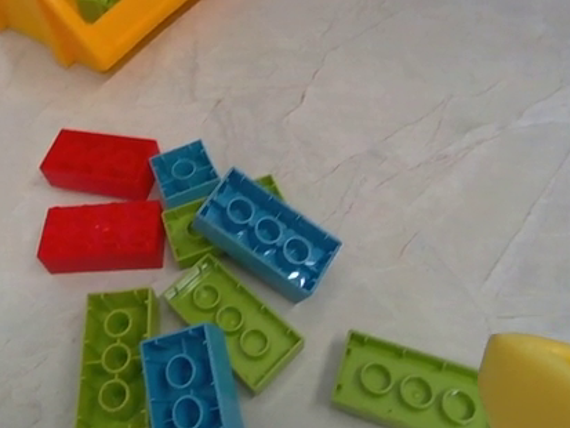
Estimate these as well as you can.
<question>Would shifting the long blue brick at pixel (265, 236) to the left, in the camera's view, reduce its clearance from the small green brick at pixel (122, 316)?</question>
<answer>Yes</answer>
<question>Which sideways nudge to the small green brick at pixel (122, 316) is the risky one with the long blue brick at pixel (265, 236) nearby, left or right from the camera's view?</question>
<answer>Right</answer>
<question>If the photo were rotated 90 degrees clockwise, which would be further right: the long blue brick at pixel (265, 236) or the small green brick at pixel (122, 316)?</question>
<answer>The long blue brick</answer>
